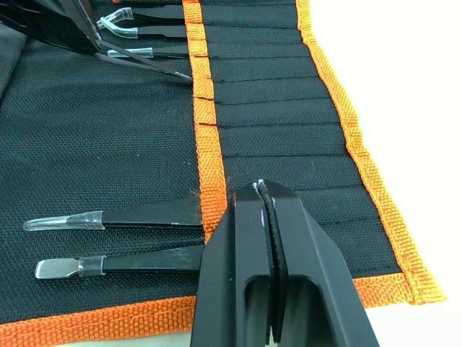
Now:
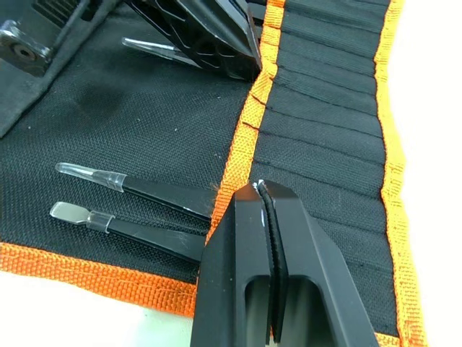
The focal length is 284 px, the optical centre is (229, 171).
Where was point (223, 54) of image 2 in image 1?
moved
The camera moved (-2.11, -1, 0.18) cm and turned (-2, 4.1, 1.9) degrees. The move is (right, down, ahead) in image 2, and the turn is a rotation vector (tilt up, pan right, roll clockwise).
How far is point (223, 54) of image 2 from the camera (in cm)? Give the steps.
In image 1: it moved, so can't triangulate
Depth ≈ 12.3 cm
